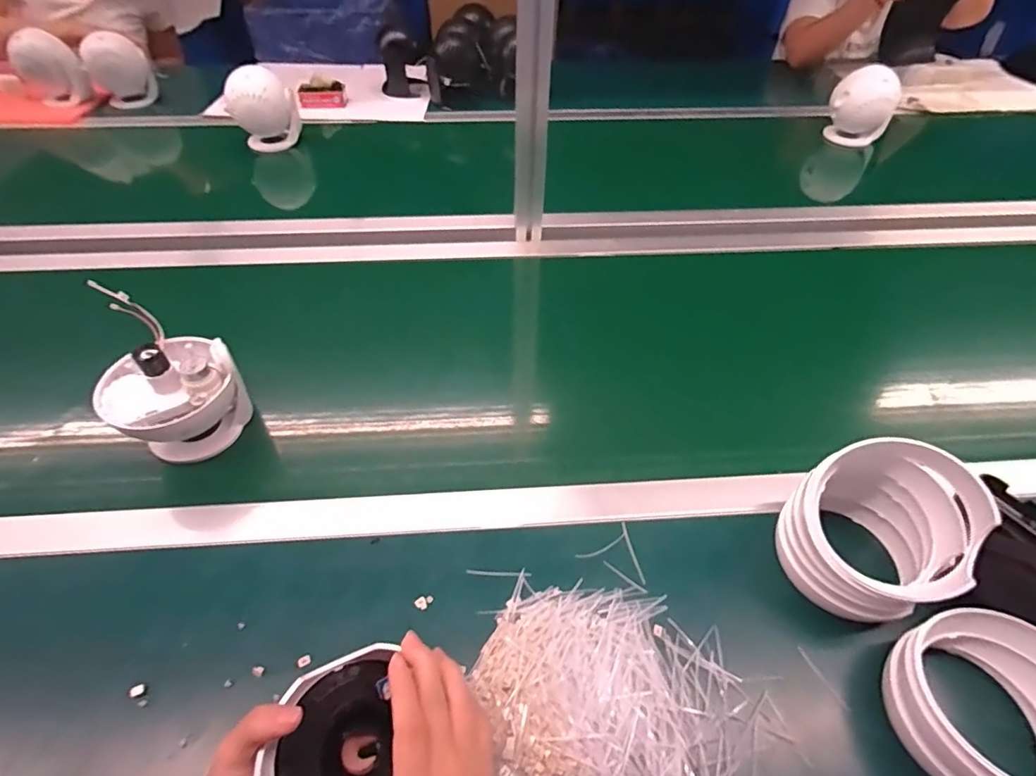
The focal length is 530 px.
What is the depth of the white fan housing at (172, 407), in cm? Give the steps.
Endpoints: (92, 405), (253, 405)
True size: about 15.9 cm
Size in the image = 253 - 92 = 161 px
Depth = focal length * true size / size in the image = 530 * 15.9 / 161 = 52.3 cm
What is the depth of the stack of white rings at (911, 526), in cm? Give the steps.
Endpoints: (776, 522), (1001, 520)
True size: about 18.0 cm
Size in the image = sqrt((1001 - 776)^2 + (522 - 520)^2) = 225 px
Depth = focal length * true size / size in the image = 530 * 18.0 / 225 = 42.4 cm
